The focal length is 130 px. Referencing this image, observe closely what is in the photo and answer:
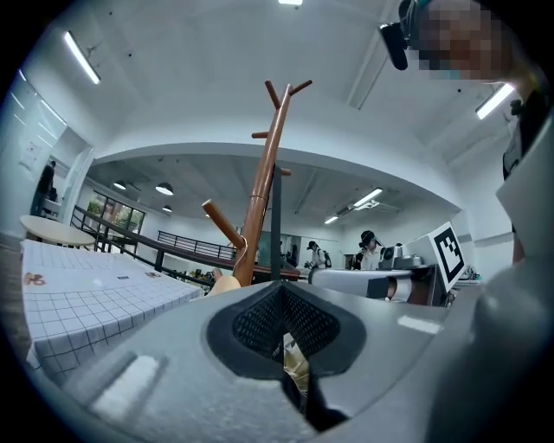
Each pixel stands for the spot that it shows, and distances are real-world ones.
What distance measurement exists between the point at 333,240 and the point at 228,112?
5.707m

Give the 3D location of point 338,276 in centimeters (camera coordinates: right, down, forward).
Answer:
(6.1, 5.8, 12.0)

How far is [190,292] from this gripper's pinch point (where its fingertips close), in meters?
0.956

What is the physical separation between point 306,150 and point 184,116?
6.059ft

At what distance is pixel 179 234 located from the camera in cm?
498.1

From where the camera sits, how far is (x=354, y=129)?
53.70 inches

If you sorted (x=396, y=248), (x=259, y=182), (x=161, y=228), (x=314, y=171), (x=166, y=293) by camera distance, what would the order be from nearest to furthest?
(x=396, y=248), (x=259, y=182), (x=166, y=293), (x=314, y=171), (x=161, y=228)

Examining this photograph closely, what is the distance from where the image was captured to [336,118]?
4.588 ft

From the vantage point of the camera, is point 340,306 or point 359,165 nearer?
point 340,306

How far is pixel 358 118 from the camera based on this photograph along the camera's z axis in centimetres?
142.5

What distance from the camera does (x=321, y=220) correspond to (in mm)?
5720

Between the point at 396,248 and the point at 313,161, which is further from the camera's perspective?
the point at 313,161

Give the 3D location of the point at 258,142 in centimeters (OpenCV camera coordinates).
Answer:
(-21.2, -81.6, 125.2)

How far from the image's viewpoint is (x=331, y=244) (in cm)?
548.8

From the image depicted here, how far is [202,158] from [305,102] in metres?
3.096

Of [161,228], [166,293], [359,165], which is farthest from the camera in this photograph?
[161,228]

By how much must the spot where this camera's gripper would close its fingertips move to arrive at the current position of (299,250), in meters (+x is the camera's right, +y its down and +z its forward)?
(0.896, 1.260, 5.288)

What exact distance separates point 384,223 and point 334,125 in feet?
13.305

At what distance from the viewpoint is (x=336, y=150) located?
1257 mm

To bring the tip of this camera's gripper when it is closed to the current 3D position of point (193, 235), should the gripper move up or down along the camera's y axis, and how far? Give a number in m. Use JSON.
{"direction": "down", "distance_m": 0.648}

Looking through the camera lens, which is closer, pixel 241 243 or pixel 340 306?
pixel 340 306

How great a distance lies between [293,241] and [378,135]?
15.339 ft

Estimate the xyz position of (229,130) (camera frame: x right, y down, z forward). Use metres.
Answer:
(-0.564, -1.038, 1.290)

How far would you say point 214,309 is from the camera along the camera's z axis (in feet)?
0.200

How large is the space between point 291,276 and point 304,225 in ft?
15.592

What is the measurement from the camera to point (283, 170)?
30.7 centimetres

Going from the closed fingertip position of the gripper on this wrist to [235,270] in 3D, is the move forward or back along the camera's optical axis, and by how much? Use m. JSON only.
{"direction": "forward", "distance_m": 0.083}
